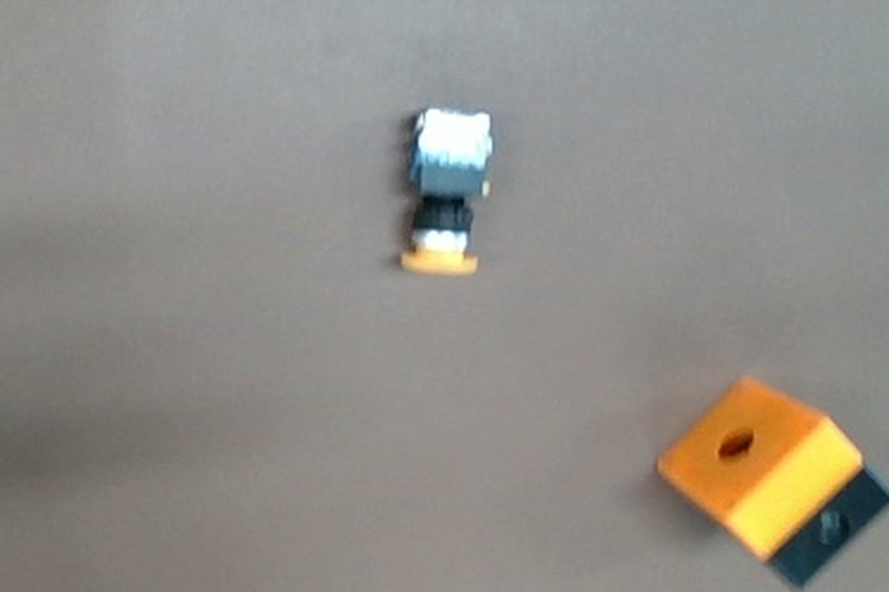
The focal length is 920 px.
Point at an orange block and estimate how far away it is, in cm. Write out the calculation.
Location: (759, 462)
Endpoints: (725, 529), (832, 422)
Apparent span = sqrt((832 - 725)^2 + (529 - 422)^2) = 151 px
True span ≈ 7.4 cm
Depth = focal length * true span / apparent span = 920 * 7.4 / 151 = 45.1 cm
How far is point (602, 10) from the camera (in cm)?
45.8
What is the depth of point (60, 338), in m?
0.463
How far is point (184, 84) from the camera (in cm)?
44.2
